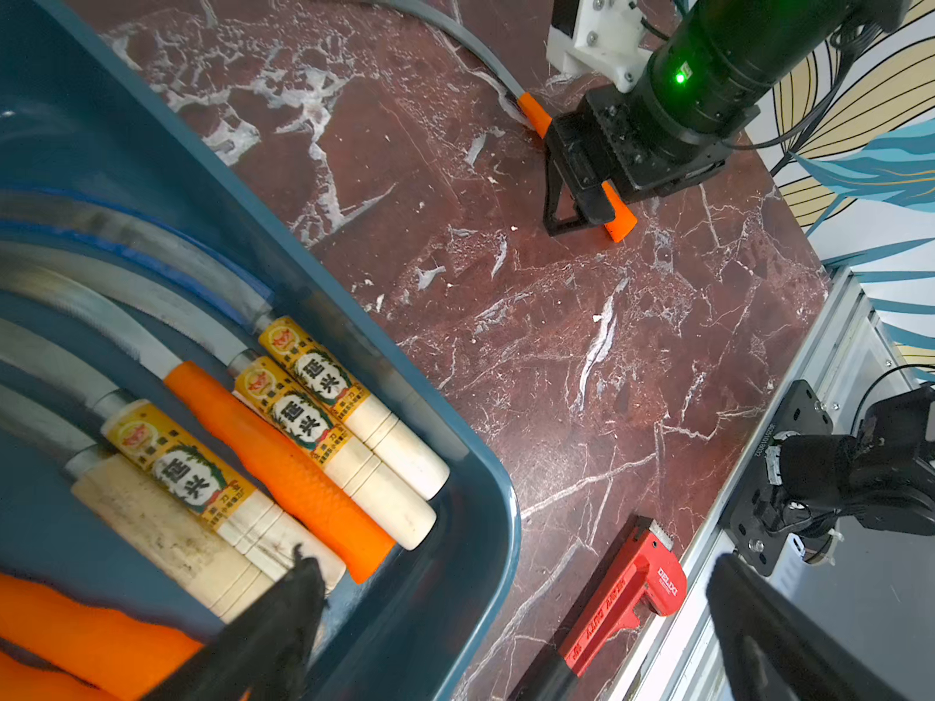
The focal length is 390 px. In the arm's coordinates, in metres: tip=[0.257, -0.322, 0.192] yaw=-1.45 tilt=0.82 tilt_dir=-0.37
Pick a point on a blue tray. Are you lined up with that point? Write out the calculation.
Blue tray: at (64, 122)
Spot straight below the gripper: (401, 501)
Gap right in the picture ~ -0.178 m
Gap up in the picture ~ 0.181 m
Picture right, in the arm's axes = (cos(yaw), sin(yaw)) = (cos(-1.45), sin(-1.45)) = (0.121, -0.993)
Picture up, in the arm's axes = (-sin(yaw), cos(yaw)) = (0.993, 0.121)
Move = gap right * picture right + gap up * picture up = -0.178 * (0.121, -0.993) + 0.181 * (0.993, 0.121) = (0.158, 0.199) m
New position = tip + move = (0.257, -0.322) + (0.158, 0.199) = (0.415, -0.123) m
Length of the move = sqrt(0.158**2 + 0.199**2) = 0.254 m
Lined up (within 0.02 m)? 0.254 >= 0.02, so no
